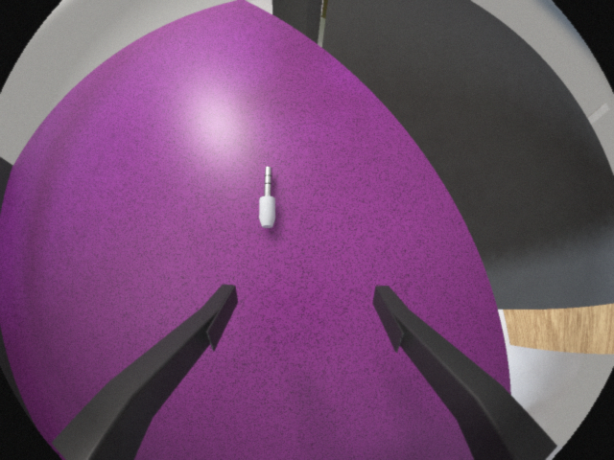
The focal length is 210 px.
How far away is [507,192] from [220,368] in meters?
0.62

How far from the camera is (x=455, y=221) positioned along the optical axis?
0.18 m

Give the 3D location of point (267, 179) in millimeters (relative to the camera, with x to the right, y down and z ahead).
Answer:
(-33, -41, 167)

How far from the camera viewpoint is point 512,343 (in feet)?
2.80

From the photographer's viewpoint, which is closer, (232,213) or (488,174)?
(232,213)

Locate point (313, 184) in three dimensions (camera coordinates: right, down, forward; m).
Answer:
(0.005, -0.040, 0.178)

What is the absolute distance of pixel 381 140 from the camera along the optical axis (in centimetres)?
19.7

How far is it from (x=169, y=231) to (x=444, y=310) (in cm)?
26.3

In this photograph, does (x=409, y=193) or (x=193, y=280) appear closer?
(x=193, y=280)

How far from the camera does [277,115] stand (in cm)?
19.8

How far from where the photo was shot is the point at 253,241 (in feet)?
0.53

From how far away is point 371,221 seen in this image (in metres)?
0.17

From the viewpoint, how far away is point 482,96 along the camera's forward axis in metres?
0.28

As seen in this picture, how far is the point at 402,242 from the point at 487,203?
46.4cm

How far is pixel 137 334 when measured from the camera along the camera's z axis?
13.3cm

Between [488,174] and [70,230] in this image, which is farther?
[488,174]

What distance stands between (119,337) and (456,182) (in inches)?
29.74
